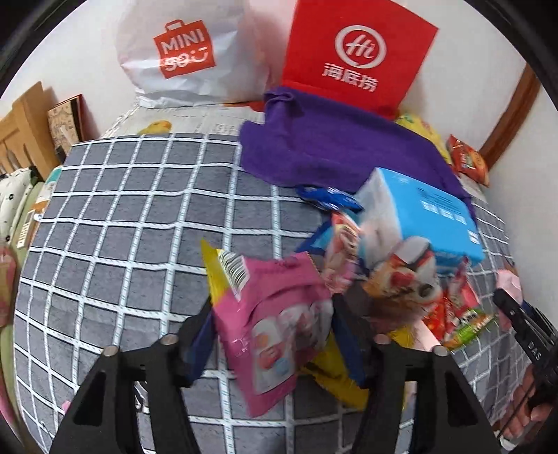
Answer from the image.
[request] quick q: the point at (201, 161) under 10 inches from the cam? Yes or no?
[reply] yes
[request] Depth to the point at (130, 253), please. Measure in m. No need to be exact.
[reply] 0.15 meters
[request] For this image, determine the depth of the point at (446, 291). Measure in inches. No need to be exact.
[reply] 6 inches
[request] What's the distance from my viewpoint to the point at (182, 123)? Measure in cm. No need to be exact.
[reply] 26 centimeters
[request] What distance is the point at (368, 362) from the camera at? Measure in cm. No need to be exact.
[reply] 7 centimeters
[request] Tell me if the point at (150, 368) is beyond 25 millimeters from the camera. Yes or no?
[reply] yes
